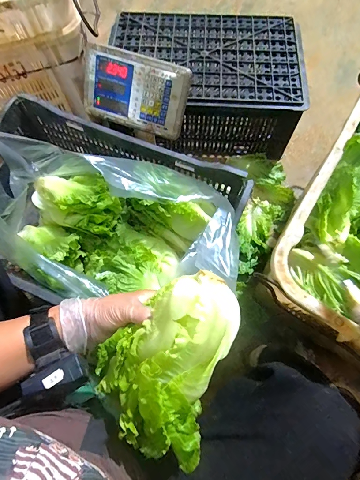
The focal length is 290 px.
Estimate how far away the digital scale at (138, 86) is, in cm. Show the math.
Edges: (84, 76), (186, 105)
Actual span ≈ 24.8 cm
Apparent span = √((186 − 84)² + (105 − 76)²) = 106 px
Distance from the camera = focal length × actual span ÷ apparent span = 290 × 24.8 ÷ 106 = 67.8 cm
